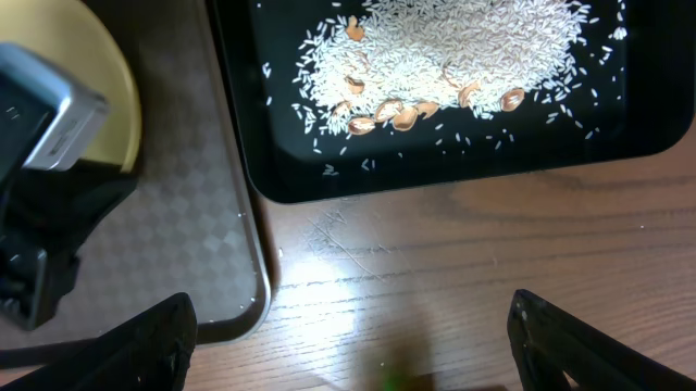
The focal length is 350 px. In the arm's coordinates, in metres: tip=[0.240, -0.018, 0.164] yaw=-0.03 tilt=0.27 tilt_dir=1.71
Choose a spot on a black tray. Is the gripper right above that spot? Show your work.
Black tray: pixel (644, 121)
Where the gripper would land: (356, 202)
Gap right in the picture ≈ 0.198 m
Gap up in the picture ≈ 0.062 m
Picture right, in the arm's axes = (cos(yaw), sin(yaw)) = (cos(-0.03), sin(-0.03)) = (1.000, -0.030)
Picture up, in the arm's axes = (-sin(yaw), cos(yaw)) = (0.030, 1.000)
Move = gap right × picture right + gap up × picture up = 0.198 × (1.000, -0.030) + 0.062 × (0.030, 1.000) = (0.200, 0.056) m
New position = tip + move = (0.240, -0.018) + (0.200, 0.056) = (0.440, 0.038) m
Distance to move = √(0.200² + 0.056²) = 0.208 m
Lined up (within 0.02 m)? 0.208 ≥ 0.02, so no
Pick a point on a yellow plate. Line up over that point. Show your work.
Yellow plate: pixel (54, 26)
Where the gripper would land: (356, 202)
Gap right in the picture ≈ -0.218 m
Gap up in the picture ≈ 0.128 m
Picture right, in the arm's axes = (cos(yaw), sin(yaw)) = (cos(-0.03), sin(-0.03)) = (1.000, -0.030)
Picture up, in the arm's axes = (-sin(yaw), cos(yaw)) = (0.030, 1.000)
Move = gap right × picture right + gap up × picture up = -0.218 × (1.000, -0.030) + 0.128 × (0.030, 1.000) = (-0.214, 0.135) m
New position = tip + move = (0.240, -0.018) + (-0.214, 0.135) = (0.026, 0.117) m
Distance to move = √((-0.214)² + 0.135²) = 0.253 m
Lined up before the move (within 0.02 m)? 0.253 ≥ 0.02, so no
